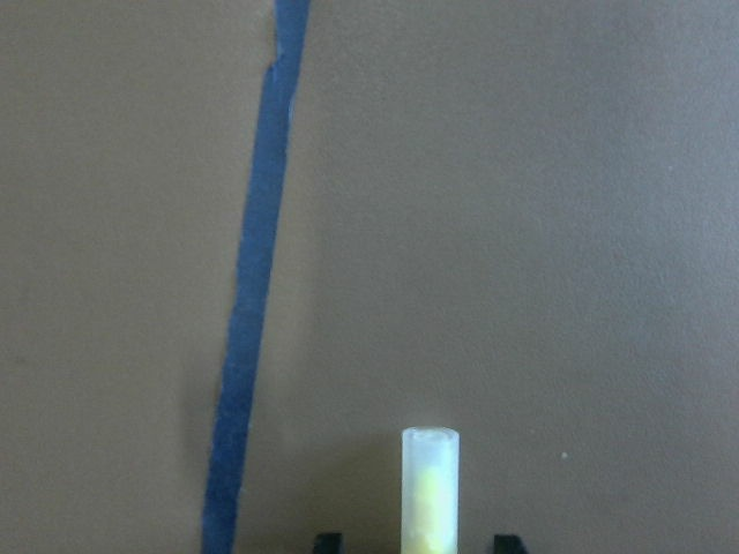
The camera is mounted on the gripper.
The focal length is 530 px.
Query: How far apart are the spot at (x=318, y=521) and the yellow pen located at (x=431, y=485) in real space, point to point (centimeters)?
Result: 3.5 cm
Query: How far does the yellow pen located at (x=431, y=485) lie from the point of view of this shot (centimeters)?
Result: 15.0 cm
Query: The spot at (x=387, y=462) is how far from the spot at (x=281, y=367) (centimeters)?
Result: 4.1 cm
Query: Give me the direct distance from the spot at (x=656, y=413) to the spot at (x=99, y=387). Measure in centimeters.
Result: 16.3 cm
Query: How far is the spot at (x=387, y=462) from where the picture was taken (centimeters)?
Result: 15.6 cm
